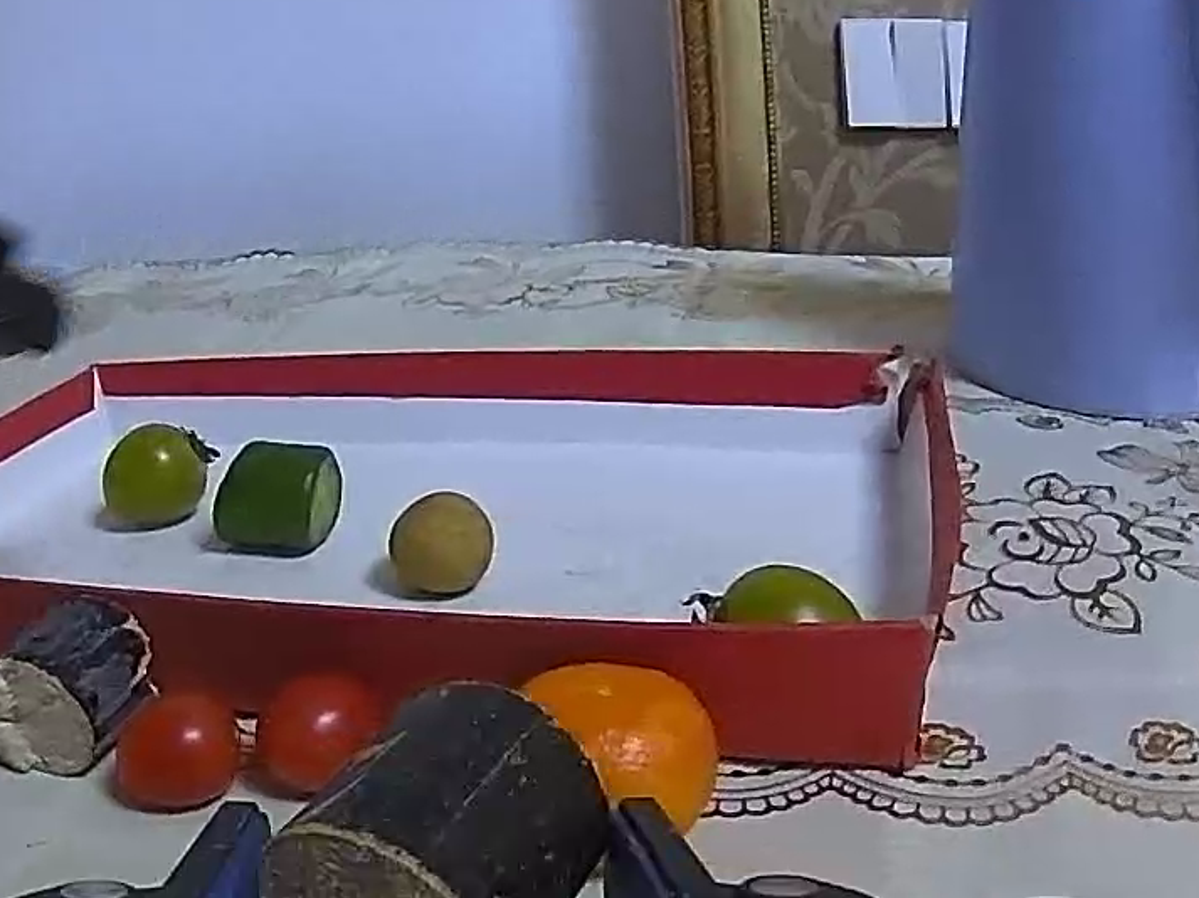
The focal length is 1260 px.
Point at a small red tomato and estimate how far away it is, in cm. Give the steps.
Pixel: (175, 757)
Edges: (176, 691), (176, 811)
Size in the image = 811 - 691 = 120 px
Actual size ~ 2.6 cm
Depth = focal length * actual size / size in the image = 1260 * 2.6 / 120 = 27.3 cm
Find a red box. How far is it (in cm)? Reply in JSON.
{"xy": [633, 476], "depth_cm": 41.1}
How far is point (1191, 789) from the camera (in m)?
0.227
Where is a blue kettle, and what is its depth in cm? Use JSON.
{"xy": [1137, 202], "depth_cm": 40.6}
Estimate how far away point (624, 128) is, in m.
1.060
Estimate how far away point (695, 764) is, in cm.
22.9
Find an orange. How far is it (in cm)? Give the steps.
Pixel: (641, 727)
Edges: (586, 665), (703, 810)
Size in the image = sqrt((703 - 586)**2 + (810 - 665)**2) = 186 px
Actual size ~ 3.6 cm
Depth = focal length * actual size / size in the image = 1260 * 3.6 / 186 = 24.4 cm
